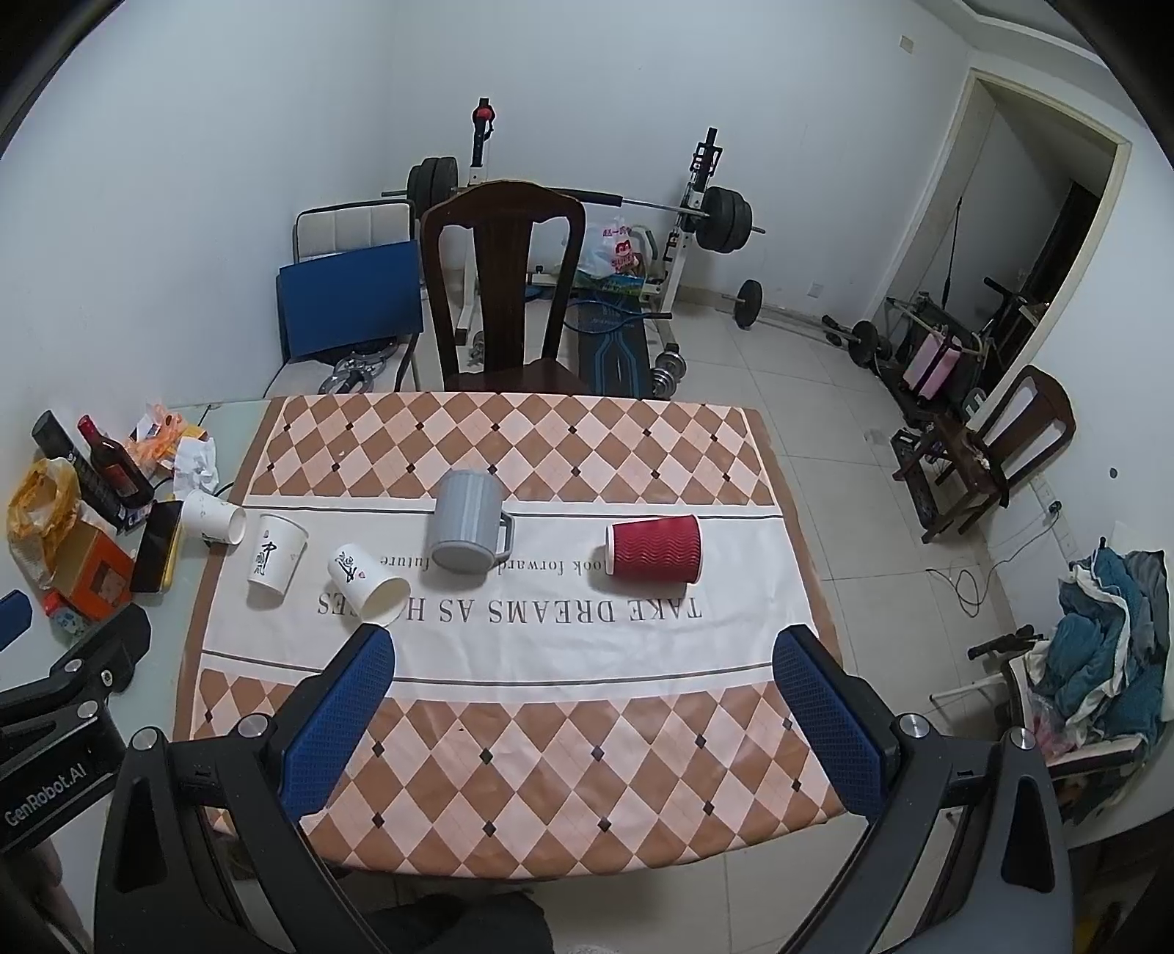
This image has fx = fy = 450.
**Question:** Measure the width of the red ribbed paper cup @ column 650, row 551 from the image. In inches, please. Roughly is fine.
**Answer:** I'd say 3 in.

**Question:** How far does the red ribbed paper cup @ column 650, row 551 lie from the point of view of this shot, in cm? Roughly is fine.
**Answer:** 52 cm.

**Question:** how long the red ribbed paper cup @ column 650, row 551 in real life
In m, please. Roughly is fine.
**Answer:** Somewhere around 0.11 m.

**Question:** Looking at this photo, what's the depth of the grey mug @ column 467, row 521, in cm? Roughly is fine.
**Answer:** I'd estimate 50 cm.

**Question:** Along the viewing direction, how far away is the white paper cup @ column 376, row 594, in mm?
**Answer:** Close to 481 mm.

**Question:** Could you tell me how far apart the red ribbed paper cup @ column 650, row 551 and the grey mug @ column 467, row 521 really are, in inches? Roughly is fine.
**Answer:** Around 8 in.

